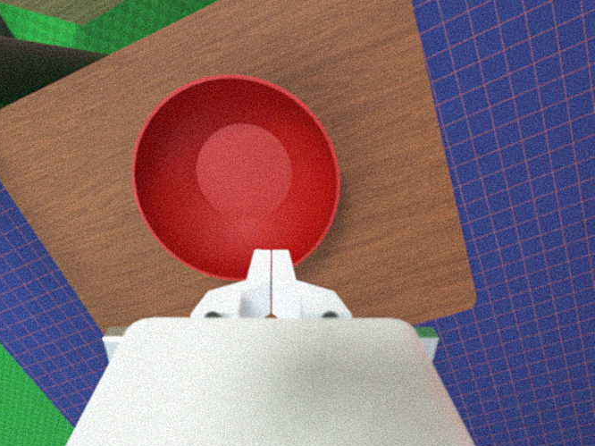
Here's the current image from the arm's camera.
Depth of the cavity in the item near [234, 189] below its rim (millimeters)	67
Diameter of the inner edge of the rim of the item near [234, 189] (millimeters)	198
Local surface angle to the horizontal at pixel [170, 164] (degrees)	49
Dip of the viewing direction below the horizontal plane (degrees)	70
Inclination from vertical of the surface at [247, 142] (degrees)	90
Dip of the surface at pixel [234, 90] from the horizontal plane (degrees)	59
